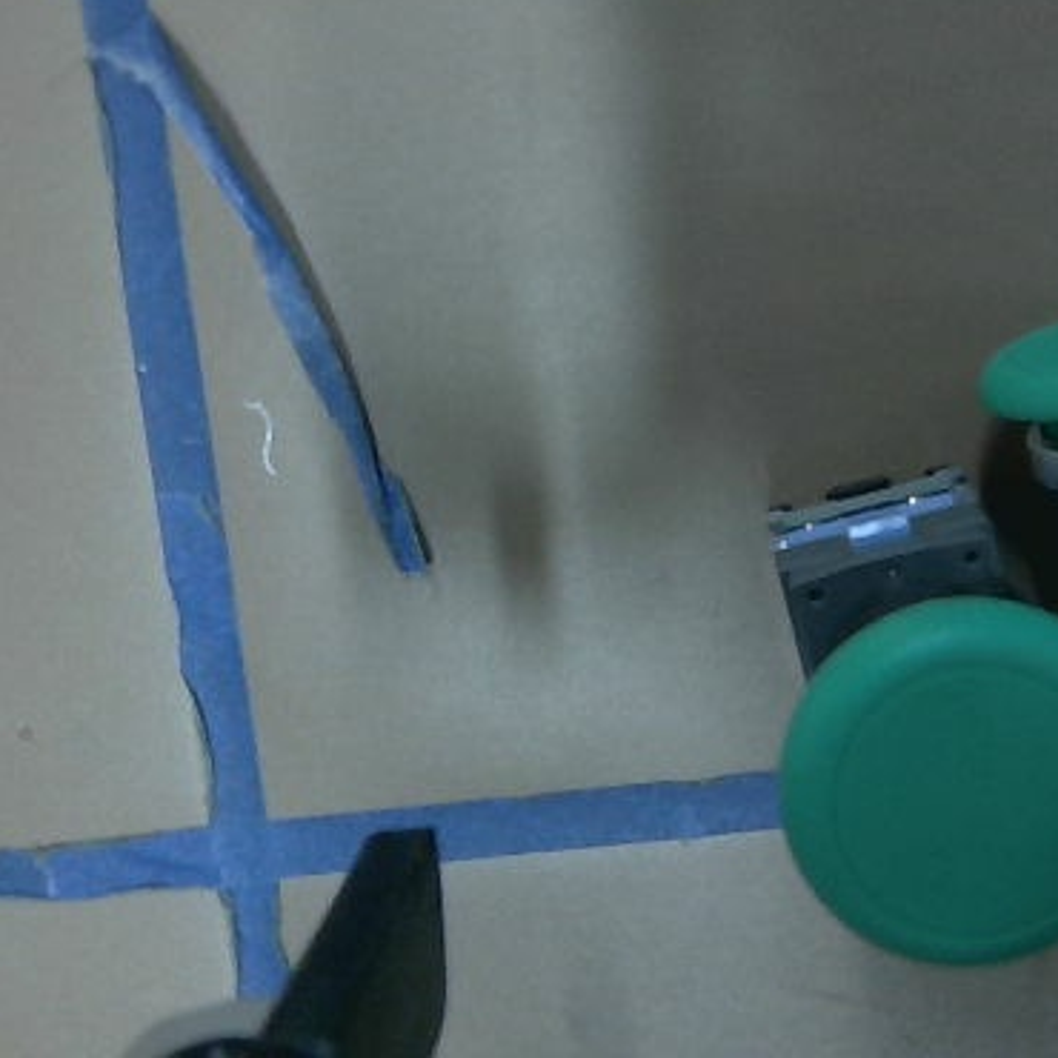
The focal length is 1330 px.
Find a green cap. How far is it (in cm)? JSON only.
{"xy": [967, 764], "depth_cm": 13.2}
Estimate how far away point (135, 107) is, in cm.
19.9
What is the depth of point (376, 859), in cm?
13.7
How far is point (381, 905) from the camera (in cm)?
12.7
